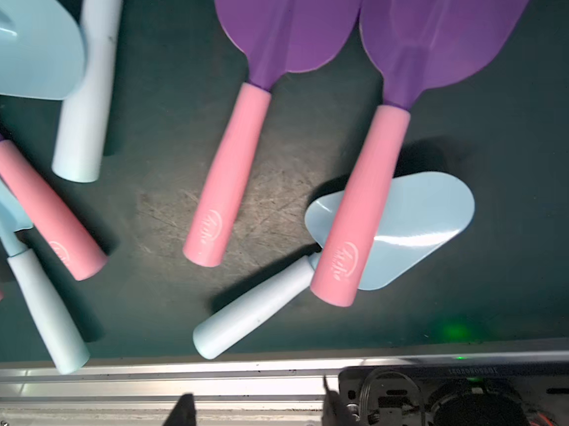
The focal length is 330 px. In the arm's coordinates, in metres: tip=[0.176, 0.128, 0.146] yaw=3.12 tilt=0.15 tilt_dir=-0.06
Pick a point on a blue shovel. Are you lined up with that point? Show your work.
Blue shovel: at (410, 227)
Where the gripper would land: (288, 212)
Error right in the picture ≈ 0.073 m
Error up in the picture ≈ 0.003 m
Picture right, in the arm's axes = (cos(yaw), sin(yaw)) = (cos(3.12), sin(3.12)) = (-1.000, 0.022)
Picture up, in the arm's axes = (-sin(yaw), cos(yaw)) = (-0.022, -1.000)
Move = error right × picture right + error up × picture up = 0.073 × (-1.000, 0.022) + 0.003 × (-0.022, -1.000) = (-0.073, -0.001) m
Target = tip + move = (0.176, 0.128) + (-0.073, -0.001) = (0.103, 0.127) m
Distance to move = √((-0.073)² + (-0.001)²) = 0.073 m
Lined up (within 0.02 m)? 0.073 ≥ 0.02, so no
